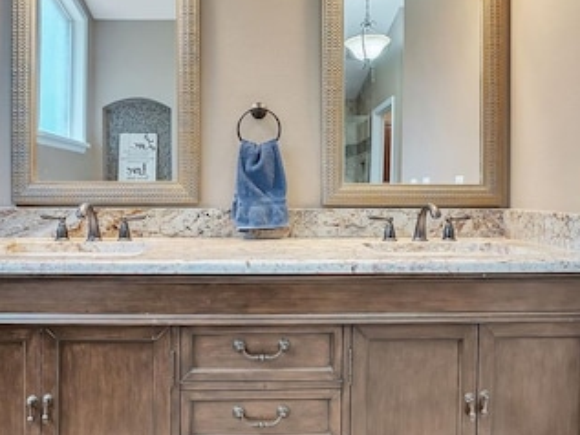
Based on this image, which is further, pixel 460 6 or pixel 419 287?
pixel 460 6

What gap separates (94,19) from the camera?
1.75 m

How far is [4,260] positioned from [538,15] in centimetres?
164

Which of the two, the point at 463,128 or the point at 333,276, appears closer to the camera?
the point at 333,276

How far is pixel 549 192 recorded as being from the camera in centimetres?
163

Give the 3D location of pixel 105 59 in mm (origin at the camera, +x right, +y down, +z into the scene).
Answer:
(-612, -522, 1747)

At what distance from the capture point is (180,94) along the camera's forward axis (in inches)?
69.4

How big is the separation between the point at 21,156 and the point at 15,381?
796 mm

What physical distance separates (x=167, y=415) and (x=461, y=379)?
2.29 feet

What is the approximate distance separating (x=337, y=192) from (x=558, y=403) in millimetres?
861

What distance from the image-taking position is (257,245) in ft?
5.34

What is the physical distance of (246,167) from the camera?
1748 mm

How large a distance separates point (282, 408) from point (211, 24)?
1.23m

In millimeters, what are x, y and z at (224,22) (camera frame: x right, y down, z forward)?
(-224, -652, 1792)

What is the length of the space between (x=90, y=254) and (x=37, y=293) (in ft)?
0.88

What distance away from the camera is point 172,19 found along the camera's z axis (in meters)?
1.76

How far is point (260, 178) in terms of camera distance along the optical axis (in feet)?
5.75

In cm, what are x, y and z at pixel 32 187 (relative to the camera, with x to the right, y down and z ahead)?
(-85, -10, 173)

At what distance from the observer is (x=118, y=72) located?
1.75 m

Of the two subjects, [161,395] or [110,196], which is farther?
[110,196]

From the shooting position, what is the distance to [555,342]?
1.34m
